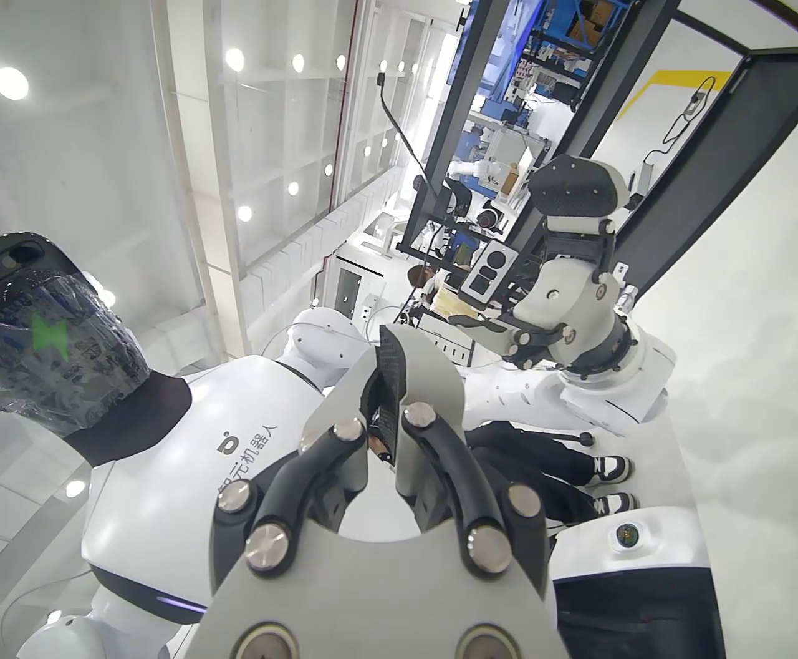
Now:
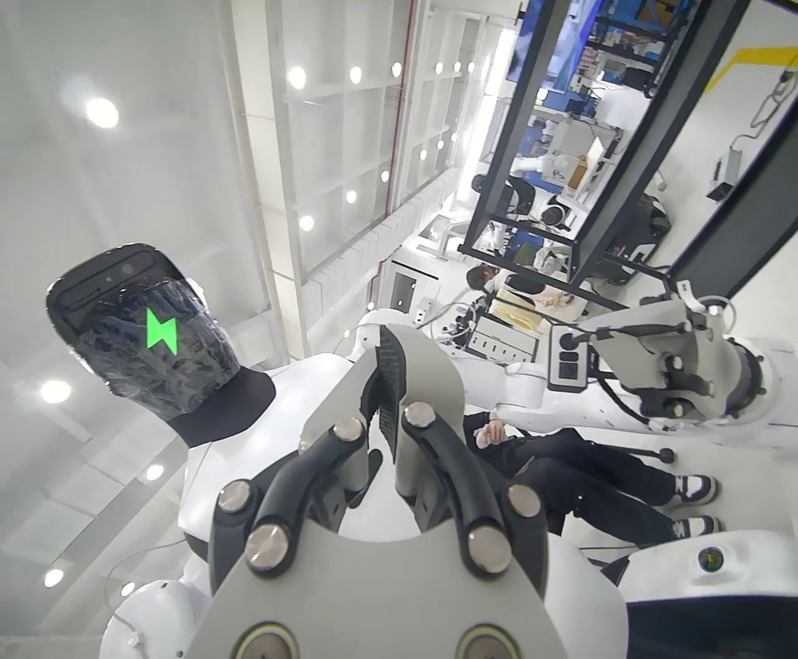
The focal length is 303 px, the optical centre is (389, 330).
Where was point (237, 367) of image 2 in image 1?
[146, 374]
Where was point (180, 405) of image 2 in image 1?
[76, 420]
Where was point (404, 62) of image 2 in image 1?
[349, 56]
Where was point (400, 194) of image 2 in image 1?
[344, 189]
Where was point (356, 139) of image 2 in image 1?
[299, 129]
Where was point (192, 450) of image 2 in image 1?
[95, 470]
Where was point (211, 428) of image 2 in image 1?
[116, 444]
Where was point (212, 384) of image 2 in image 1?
[114, 394]
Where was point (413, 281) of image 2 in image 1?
[358, 277]
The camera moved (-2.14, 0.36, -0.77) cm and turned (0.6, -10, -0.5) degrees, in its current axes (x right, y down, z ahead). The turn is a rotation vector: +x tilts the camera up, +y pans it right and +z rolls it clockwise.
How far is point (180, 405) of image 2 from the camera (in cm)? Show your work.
Match in image 1: (76, 420)
Lens distortion: too large to triangulate
Depth ≈ 37.4 cm
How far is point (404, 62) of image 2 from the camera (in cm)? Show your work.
Match in image 1: (349, 56)
Lens distortion: too large to triangulate
Depth ≈ 373.6 cm
